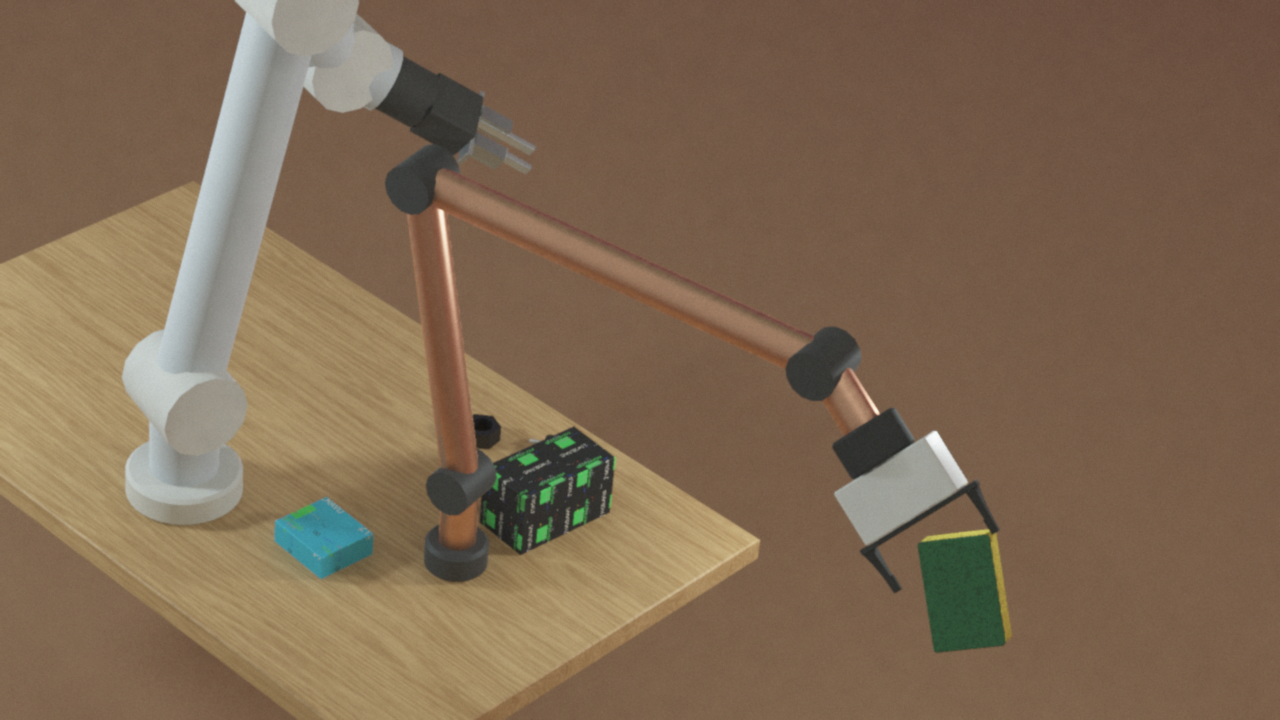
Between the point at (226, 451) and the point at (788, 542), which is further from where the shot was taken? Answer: the point at (788, 542)
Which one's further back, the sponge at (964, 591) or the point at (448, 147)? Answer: the point at (448, 147)
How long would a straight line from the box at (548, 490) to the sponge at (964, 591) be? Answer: approximately 0.57 meters
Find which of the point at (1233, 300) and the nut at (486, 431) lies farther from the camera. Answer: the point at (1233, 300)
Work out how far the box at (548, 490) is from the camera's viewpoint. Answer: approximately 3.19 meters
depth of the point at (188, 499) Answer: approximately 3.19 meters
